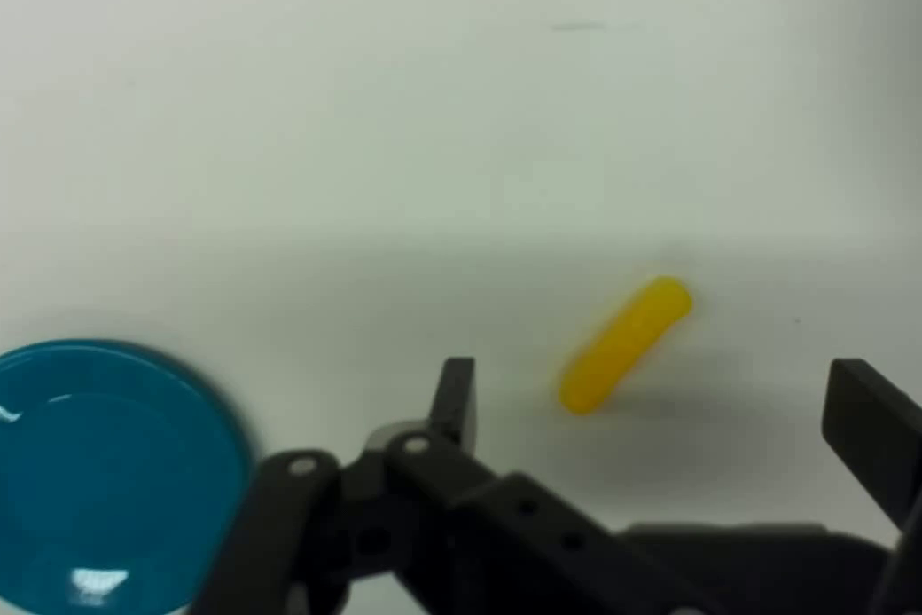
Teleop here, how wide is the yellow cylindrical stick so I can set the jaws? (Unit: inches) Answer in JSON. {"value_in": 0.5}
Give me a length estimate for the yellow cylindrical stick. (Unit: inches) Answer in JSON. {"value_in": 2.1}
